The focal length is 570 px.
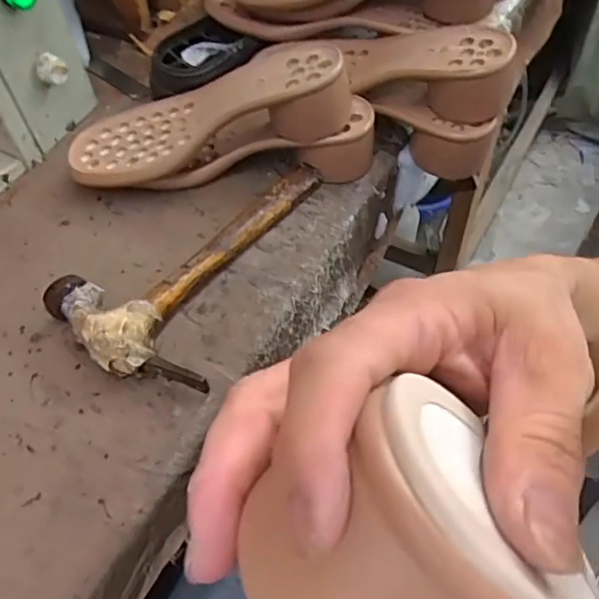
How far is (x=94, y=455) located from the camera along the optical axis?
371mm

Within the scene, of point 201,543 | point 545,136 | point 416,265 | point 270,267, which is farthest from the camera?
point 545,136

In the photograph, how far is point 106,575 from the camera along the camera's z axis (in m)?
0.336

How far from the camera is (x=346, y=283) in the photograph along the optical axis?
0.526m

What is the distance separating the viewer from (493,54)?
457 millimetres

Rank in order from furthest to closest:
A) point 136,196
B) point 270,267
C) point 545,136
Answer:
point 545,136
point 136,196
point 270,267

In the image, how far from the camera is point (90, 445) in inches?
14.79

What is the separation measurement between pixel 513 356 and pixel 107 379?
318 millimetres

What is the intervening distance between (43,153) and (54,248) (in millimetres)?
133

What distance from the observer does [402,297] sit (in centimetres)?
15.6

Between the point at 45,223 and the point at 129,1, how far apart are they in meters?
0.295

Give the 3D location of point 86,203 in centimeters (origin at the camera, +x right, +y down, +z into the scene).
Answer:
(-19.3, -8.7, 51.6)

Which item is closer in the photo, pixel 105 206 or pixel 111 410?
pixel 111 410

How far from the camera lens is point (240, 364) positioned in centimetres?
40.9

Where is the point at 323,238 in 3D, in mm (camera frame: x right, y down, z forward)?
(20, -51, 470)

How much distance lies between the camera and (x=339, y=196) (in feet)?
1.635

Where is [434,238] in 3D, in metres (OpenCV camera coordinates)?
(0.323, -0.146, 1.355)

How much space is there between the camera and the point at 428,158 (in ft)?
1.660

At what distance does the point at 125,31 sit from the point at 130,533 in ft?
1.837

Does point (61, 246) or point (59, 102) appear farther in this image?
point (59, 102)

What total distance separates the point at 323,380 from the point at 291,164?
1.386ft

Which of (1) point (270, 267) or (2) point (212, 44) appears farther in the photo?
(2) point (212, 44)

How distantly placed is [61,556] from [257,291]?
219 mm
